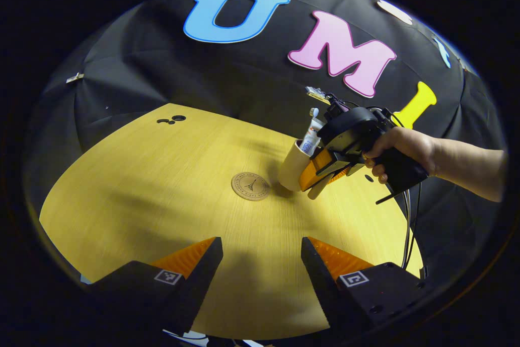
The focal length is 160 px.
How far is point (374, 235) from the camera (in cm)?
31.2
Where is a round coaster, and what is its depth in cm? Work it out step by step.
Position in the image: (250, 185)
Edge pixels: (231, 181), (268, 191)
Apparent size = √((268 − 231)² + (191 − 181)²) = 38 px
True size ≈ 8.6 cm
Depth = focal length × true size / apparent size = 160 × 8.6 / 38 = 36.2 cm
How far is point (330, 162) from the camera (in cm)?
24.2
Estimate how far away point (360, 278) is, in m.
0.062
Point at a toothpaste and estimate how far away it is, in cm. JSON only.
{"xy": [310, 141], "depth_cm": 30.4}
